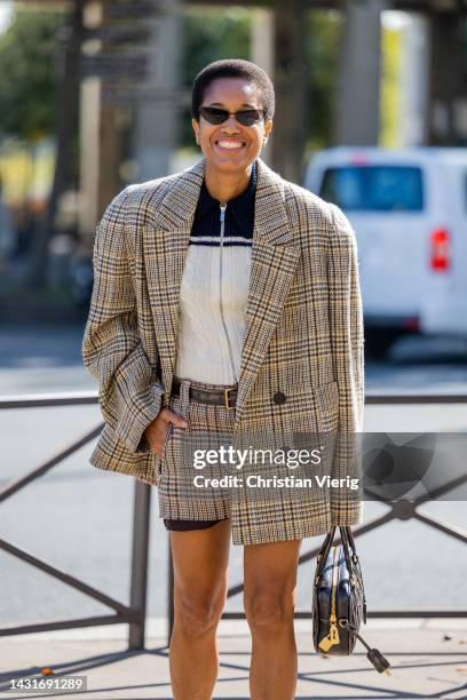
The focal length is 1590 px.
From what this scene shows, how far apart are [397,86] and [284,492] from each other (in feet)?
212

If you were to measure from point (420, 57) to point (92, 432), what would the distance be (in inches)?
1460

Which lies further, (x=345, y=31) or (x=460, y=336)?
(x=345, y=31)

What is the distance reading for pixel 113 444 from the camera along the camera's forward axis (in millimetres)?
3930

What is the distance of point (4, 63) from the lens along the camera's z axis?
5275 centimetres

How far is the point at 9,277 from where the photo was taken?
25016 mm

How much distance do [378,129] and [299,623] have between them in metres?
20.6

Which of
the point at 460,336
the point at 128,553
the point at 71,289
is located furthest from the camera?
the point at 71,289

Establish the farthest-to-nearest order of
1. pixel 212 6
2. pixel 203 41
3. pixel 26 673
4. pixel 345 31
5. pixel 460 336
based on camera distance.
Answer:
pixel 203 41 → pixel 212 6 → pixel 345 31 → pixel 460 336 → pixel 26 673

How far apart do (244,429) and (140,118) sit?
888 inches

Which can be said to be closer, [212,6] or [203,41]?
[212,6]

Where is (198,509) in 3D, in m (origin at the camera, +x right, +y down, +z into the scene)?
(-0.08, 0.38, 3.80)

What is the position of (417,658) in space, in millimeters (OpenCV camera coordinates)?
(604, 1015, 5223)

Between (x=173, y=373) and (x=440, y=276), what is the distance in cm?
1088

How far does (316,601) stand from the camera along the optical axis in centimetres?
385

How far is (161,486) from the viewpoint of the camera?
12.6 feet

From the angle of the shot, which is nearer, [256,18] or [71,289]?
[71,289]

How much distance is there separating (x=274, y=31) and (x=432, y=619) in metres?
28.3

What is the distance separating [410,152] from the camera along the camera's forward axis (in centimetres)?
1500

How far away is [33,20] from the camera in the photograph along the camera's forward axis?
177 feet

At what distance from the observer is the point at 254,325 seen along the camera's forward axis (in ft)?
12.2

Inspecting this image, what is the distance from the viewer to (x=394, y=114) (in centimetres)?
6519

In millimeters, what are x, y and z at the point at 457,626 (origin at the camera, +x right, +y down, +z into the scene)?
(811, 1001, 5750)
